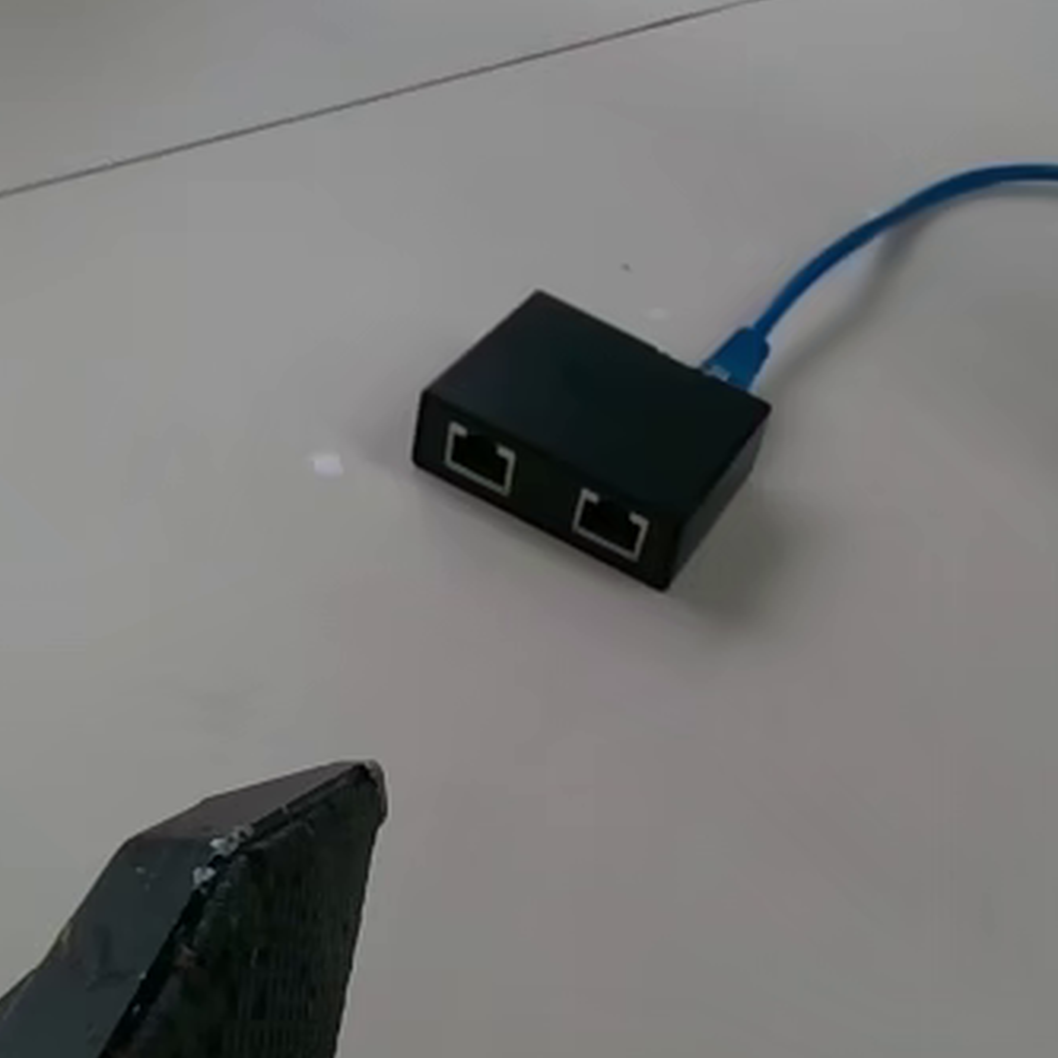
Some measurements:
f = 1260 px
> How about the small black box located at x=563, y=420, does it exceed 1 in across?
yes
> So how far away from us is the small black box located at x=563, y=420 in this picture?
8.9 in
